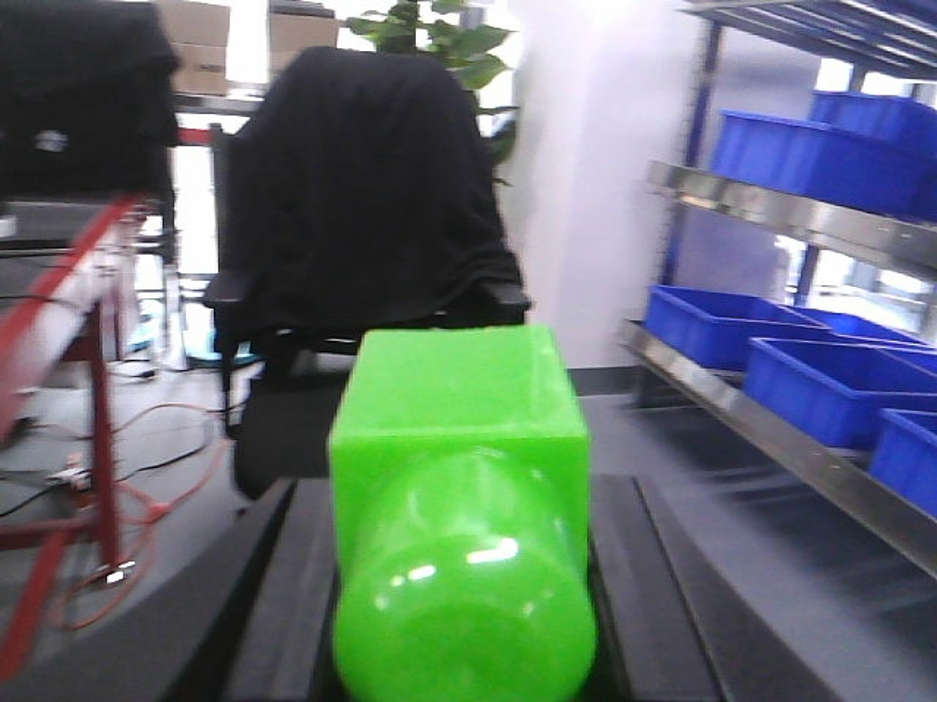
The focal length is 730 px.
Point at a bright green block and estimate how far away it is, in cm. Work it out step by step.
Pixel: (461, 484)
Edges: (335, 517), (589, 512)
Apparent size = √((589 − 335)² + (517 − 512)²) = 254 px
Real size ≈ 3.0 cm
Distance = focal length × real size ÷ apparent size = 730 × 3.0 ÷ 254 = 8.6 cm
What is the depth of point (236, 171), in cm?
146.7
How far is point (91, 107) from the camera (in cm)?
155.9
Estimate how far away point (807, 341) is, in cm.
200.8
